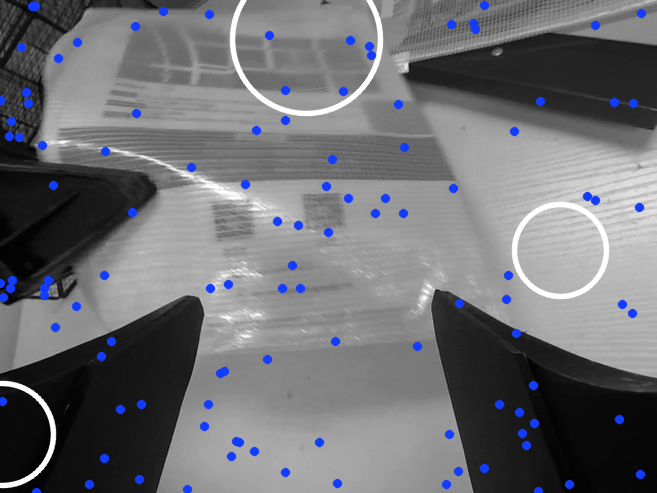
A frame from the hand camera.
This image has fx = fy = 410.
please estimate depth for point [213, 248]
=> 20.6 cm
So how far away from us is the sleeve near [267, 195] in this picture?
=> 21.0 cm
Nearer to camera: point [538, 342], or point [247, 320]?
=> point [538, 342]
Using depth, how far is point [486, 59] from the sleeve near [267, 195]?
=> 20.1 cm
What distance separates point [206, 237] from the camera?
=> 20.6 cm
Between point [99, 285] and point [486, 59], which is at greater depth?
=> point [486, 59]
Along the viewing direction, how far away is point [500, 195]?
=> 30.4 cm
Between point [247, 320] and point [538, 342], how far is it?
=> 14.8 cm
